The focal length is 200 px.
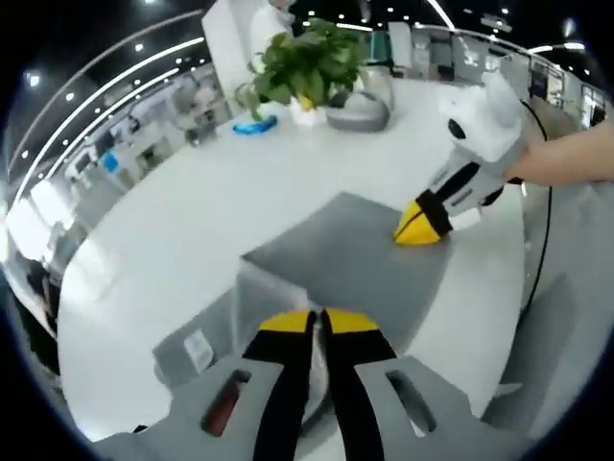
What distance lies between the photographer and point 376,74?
0.446m

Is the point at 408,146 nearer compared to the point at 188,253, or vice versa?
the point at 188,253

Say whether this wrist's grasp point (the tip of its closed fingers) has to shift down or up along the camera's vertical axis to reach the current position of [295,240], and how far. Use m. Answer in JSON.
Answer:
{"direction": "up", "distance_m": 0.030}

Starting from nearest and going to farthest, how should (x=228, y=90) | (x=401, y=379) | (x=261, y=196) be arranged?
(x=401, y=379) → (x=261, y=196) → (x=228, y=90)

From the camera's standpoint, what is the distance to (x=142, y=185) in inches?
24.93

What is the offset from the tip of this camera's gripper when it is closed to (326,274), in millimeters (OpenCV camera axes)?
(15, 1, 82)

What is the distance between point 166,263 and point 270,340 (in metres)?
0.316

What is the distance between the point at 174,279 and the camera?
25.3 centimetres

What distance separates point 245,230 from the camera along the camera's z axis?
0.299m

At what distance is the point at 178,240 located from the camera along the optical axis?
1.040 ft

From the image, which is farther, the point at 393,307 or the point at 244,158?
the point at 244,158

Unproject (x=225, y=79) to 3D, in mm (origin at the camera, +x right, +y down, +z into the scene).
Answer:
(-1572, -2577, 2694)

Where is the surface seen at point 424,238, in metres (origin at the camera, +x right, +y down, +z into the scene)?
(0.115, 0.015, 0.191)

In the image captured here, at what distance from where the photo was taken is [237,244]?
0.280 m

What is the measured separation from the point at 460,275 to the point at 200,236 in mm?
380

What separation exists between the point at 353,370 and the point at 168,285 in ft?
1.021

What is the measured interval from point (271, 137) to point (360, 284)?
0.517 metres

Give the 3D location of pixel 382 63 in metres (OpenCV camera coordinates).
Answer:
(0.551, -1.300, 1.204)

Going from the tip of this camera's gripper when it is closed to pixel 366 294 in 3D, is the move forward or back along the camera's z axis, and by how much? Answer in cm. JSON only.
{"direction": "forward", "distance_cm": 5.9}

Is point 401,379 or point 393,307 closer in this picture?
point 401,379

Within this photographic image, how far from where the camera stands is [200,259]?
0.273 meters

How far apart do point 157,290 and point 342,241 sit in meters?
0.298

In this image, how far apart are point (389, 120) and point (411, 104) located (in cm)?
26.0

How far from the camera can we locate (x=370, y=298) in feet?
0.591

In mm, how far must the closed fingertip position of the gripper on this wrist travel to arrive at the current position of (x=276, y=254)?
118

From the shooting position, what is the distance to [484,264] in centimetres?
17.5

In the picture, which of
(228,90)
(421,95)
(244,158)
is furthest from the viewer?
(228,90)
